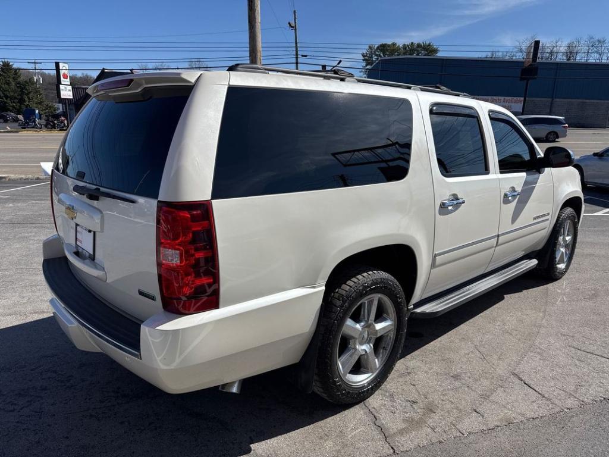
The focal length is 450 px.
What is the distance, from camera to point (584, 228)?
8.05 meters

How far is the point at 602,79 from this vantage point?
5344 centimetres

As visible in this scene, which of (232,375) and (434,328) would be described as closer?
(232,375)

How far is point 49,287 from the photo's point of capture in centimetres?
296

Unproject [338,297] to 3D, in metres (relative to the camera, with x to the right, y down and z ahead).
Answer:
(0.20, 0.40, 2.58)

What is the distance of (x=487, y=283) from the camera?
3902 mm

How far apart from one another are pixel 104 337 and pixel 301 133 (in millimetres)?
1495

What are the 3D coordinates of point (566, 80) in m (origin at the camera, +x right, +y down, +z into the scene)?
(31.40, -17.71, 53.62)

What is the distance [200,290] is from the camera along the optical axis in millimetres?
2053

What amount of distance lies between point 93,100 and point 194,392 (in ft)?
6.70

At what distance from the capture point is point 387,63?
176 feet

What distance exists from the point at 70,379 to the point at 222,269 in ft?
6.07

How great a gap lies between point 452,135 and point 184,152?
7.36ft

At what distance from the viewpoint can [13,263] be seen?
5434mm

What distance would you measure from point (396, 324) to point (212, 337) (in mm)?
1424

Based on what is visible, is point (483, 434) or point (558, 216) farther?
point (558, 216)

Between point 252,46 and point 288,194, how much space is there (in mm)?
12098

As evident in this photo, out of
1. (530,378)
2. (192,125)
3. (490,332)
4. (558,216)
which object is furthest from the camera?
(558,216)

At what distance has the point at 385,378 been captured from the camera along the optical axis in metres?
3.04

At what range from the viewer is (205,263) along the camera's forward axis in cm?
205

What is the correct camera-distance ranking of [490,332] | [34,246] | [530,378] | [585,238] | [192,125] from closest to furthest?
[192,125], [530,378], [490,332], [34,246], [585,238]

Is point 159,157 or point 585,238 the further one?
point 585,238

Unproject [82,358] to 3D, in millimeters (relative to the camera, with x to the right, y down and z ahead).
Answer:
(-1684, 988, 3400)
